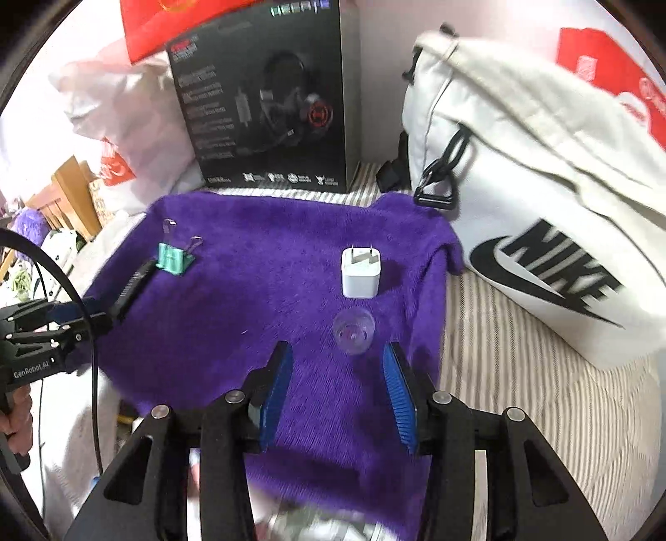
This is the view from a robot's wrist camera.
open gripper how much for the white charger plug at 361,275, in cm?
2.7 cm
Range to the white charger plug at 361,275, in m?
0.175 m
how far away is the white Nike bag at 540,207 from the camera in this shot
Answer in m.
0.119 m
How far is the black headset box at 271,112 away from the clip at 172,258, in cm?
18.1 cm
